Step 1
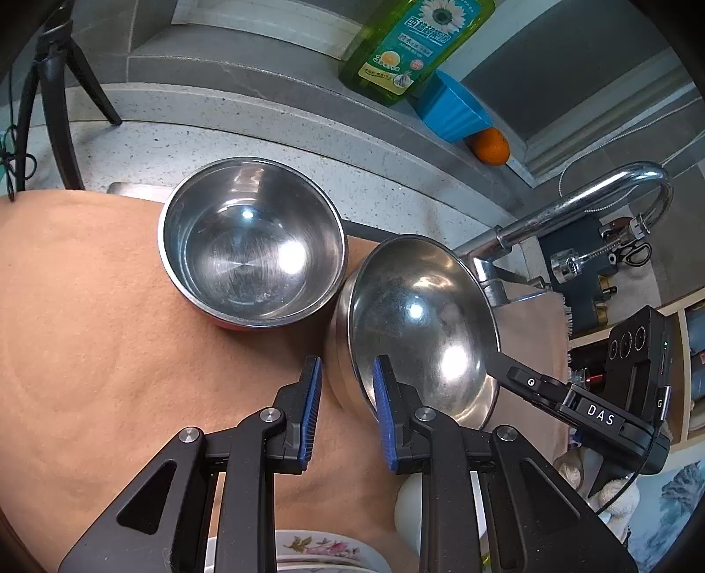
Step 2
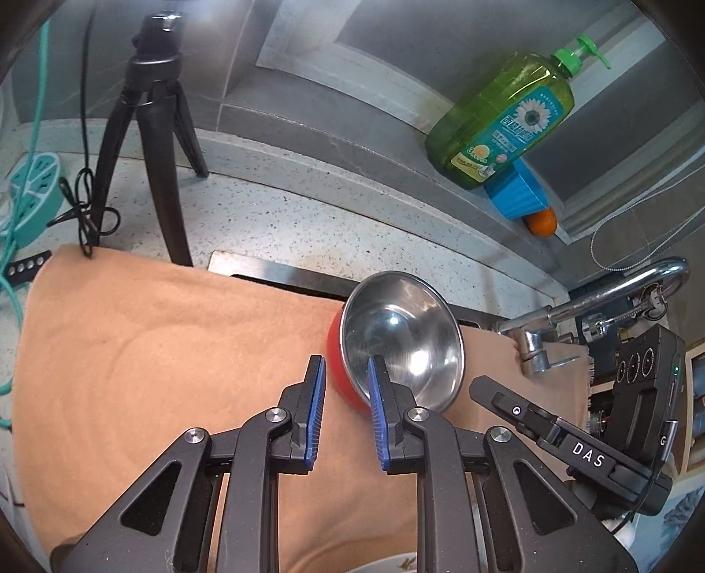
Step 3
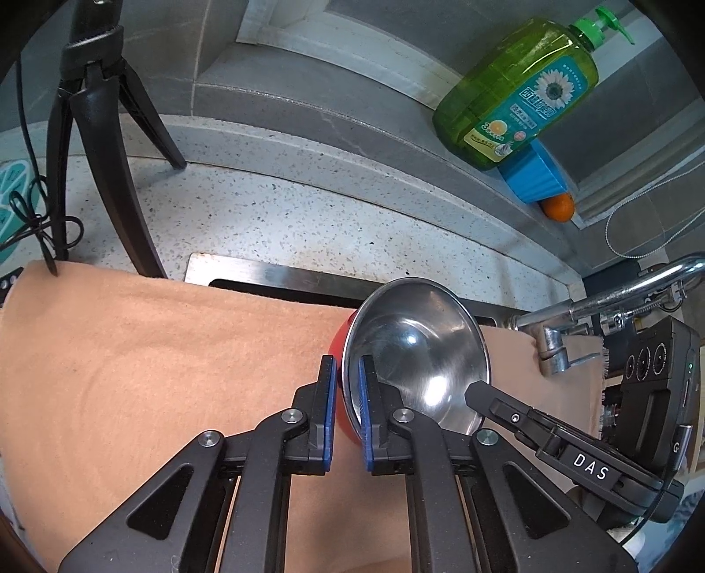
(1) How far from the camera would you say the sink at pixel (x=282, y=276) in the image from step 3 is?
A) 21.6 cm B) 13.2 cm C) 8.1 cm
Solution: A) 21.6 cm
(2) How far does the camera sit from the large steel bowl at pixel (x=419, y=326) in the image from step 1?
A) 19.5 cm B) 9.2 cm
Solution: A) 19.5 cm
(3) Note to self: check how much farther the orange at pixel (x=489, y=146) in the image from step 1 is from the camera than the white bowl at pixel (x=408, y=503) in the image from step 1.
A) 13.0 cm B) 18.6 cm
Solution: B) 18.6 cm
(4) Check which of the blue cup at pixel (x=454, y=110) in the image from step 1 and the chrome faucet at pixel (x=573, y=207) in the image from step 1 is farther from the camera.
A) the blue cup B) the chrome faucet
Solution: A) the blue cup
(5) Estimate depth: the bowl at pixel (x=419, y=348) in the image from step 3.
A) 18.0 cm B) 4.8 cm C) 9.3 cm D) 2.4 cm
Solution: A) 18.0 cm
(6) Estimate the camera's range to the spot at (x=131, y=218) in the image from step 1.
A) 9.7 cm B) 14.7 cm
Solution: B) 14.7 cm
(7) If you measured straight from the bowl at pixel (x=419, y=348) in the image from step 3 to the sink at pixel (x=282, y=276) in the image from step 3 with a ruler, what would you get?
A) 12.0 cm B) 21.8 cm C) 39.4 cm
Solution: A) 12.0 cm
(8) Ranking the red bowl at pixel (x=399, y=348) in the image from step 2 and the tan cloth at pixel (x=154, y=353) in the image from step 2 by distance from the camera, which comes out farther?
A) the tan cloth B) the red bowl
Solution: B) the red bowl
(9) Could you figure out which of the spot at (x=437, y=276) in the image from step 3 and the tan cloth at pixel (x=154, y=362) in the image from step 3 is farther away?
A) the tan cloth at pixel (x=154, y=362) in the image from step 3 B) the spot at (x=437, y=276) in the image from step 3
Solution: B) the spot at (x=437, y=276) in the image from step 3
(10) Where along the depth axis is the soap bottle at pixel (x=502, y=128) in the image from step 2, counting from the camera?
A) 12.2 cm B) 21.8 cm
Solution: B) 21.8 cm
